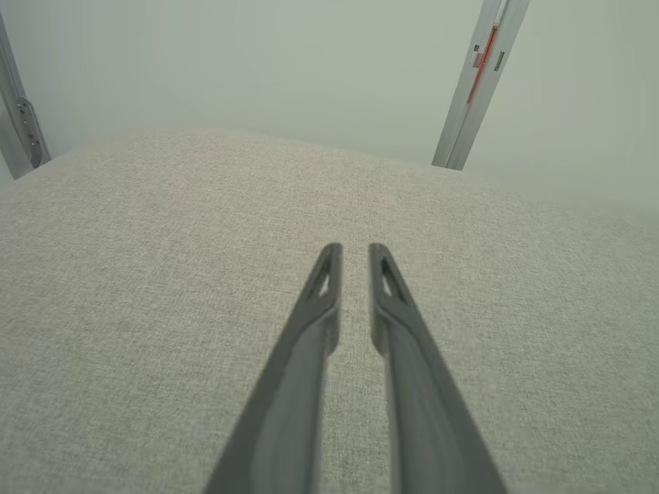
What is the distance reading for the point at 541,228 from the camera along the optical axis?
13.45 inches

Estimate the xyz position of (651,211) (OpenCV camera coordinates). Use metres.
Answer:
(0.467, -0.051, 0.449)

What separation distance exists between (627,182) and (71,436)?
103.0 cm

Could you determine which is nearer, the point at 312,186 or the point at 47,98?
the point at 312,186

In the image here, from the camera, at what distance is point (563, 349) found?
223 mm

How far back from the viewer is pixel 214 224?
28.2cm

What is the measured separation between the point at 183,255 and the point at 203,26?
0.618 meters

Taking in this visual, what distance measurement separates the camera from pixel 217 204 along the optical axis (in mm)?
304

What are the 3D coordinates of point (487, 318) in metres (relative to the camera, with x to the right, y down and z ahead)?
(0.113, 0.051, 0.236)

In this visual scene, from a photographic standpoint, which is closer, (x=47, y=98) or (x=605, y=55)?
(x=605, y=55)

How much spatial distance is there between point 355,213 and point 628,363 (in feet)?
0.780

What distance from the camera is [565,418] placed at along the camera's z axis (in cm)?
19.0

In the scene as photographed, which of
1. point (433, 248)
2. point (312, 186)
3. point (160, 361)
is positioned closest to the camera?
point (160, 361)

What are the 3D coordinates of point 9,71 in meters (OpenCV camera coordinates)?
(-0.723, -0.396, 0.729)

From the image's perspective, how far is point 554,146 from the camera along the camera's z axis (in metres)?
0.706

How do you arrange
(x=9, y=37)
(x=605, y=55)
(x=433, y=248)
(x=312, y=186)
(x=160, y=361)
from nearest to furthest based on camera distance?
(x=160, y=361) → (x=433, y=248) → (x=312, y=186) → (x=605, y=55) → (x=9, y=37)

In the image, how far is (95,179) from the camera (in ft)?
1.068

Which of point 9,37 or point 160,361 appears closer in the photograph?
point 160,361

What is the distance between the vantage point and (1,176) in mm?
720

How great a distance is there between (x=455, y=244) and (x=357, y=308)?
12.4 centimetres

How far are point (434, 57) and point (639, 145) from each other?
0.502 metres

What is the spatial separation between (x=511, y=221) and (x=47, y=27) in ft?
3.170

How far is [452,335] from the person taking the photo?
0.729 ft
